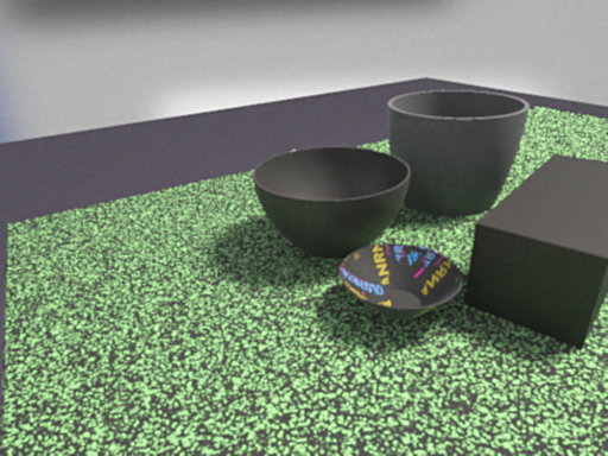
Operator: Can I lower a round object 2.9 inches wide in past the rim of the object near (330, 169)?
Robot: Yes
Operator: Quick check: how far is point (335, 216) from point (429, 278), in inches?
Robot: 3.8 inches
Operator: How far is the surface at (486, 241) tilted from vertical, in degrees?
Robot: 0 deg
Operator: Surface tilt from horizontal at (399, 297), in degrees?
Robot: 0 deg
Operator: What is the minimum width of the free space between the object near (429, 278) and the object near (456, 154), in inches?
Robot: 5.1 inches
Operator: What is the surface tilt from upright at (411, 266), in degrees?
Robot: 43 deg
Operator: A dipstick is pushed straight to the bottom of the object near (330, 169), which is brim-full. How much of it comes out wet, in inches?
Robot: 3.1 inches
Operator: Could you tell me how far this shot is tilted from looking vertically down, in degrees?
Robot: 63 deg
